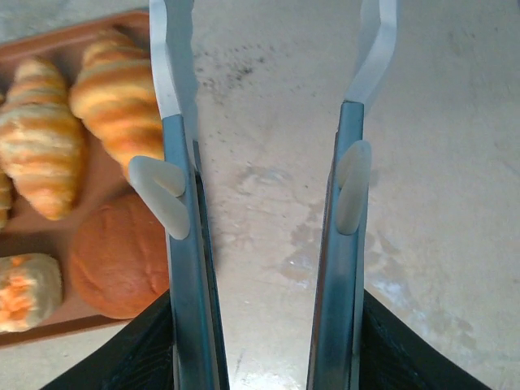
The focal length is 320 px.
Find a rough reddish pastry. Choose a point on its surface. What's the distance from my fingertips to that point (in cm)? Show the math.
Where the fingertips would meet: pixel (265, 301), depth ≈ 9.6 cm
Rough reddish pastry: pixel (31, 294), depth ≈ 24.1 cm
Ahead = object depth − fingertip depth = 24.1 − 9.6 = 14.5 cm
Right of the fingertips ≈ -17.6 cm
Down from the fingertips ≈ 4.5 cm
Distance = √(ahead² + right² + down²) = √(14.5² + (-17.6)² + 4.5²) = 23.2 cm
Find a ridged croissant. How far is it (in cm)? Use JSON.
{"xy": [42, 137], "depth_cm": 24.5}
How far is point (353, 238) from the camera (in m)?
0.076
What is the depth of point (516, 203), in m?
0.253
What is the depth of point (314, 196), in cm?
26.8
